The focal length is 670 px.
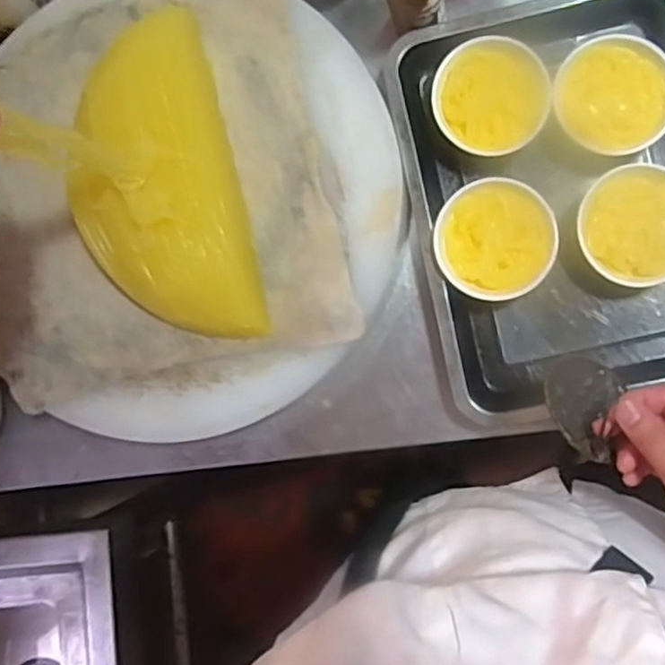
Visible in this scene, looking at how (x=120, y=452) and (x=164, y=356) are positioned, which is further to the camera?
(x=120, y=452)

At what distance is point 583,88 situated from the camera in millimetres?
597

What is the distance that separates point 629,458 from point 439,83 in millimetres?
383

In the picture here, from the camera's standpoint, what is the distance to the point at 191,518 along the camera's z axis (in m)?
1.562

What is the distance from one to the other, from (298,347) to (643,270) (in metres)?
0.332

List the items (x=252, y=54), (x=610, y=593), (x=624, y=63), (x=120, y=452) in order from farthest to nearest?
1. (x=120, y=452)
2. (x=252, y=54)
3. (x=624, y=63)
4. (x=610, y=593)

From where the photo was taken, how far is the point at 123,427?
699mm

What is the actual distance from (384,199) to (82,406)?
35.2cm

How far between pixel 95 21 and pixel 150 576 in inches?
25.96

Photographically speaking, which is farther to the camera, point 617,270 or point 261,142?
point 261,142

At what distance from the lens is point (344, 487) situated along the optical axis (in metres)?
1.529

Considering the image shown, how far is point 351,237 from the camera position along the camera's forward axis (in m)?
0.633

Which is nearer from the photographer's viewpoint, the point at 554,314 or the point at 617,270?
the point at 617,270

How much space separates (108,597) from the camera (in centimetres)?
75.9

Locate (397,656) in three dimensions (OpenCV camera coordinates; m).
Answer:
(0.034, 0.149, 0.327)

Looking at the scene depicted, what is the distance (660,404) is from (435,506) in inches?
8.33

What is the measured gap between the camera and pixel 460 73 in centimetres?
62.3

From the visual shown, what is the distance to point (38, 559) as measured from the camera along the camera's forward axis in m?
0.787

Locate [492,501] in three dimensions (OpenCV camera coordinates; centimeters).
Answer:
(12.7, 12.7, 51.7)

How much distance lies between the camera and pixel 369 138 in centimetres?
62.9

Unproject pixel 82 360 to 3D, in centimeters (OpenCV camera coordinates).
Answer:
(-23.1, 2.2, 69.9)

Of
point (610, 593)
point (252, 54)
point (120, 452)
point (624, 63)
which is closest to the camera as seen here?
point (610, 593)

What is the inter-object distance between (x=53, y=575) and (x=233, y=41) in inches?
23.10
